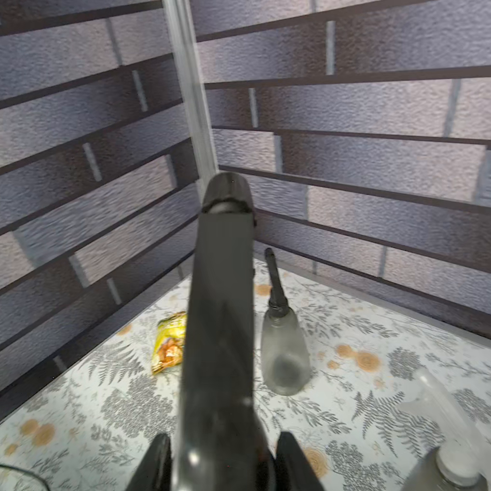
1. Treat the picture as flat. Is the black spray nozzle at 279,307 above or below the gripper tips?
The black spray nozzle at 279,307 appears above the gripper tips in the picture.
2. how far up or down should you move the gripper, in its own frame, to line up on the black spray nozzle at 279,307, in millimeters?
The up/down move of the end effector in its own frame that lines it up with the black spray nozzle at 279,307 is 170 mm down.
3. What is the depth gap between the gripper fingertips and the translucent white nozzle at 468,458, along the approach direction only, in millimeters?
The translucent white nozzle at 468,458: 114 mm.
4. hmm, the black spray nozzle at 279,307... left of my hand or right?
I'd say right.
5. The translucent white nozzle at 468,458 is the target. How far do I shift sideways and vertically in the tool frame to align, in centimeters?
To line the gripper up with the translucent white nozzle at 468,458 in its own frame, it should move 20 cm right and 17 cm down.
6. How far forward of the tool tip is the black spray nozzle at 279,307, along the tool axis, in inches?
Looks like 13 in.
